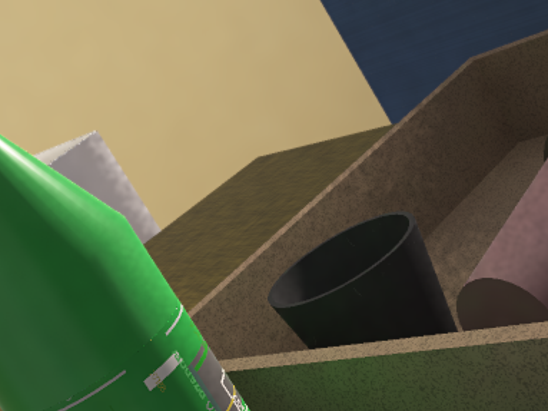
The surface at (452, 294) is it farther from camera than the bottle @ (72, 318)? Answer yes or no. yes
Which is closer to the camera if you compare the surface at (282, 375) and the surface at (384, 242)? the surface at (282, 375)
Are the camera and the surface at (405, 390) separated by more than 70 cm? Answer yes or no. no
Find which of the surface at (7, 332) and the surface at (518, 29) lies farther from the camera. the surface at (518, 29)
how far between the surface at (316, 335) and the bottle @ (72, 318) 21.0 cm
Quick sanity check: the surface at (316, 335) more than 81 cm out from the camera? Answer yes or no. no
